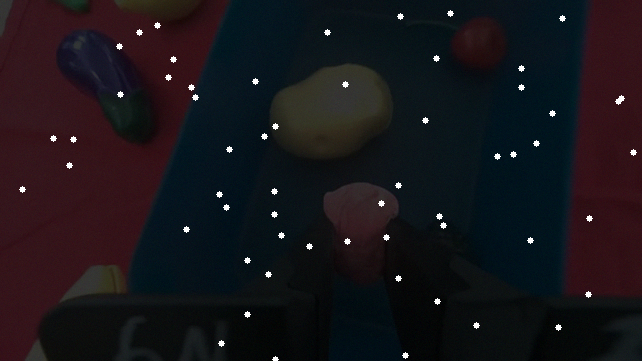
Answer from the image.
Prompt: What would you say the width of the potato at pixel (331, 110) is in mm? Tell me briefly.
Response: The potato at pixel (331, 110) is roughly 41 mm across.

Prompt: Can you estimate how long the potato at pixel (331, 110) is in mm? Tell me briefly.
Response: The maximum extent of the potato at pixel (331, 110) is roughly 58 mm.

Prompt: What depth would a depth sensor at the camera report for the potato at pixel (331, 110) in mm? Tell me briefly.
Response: Seen from the camera, the potato at pixel (331, 110) lies at a depth of 143 mm.

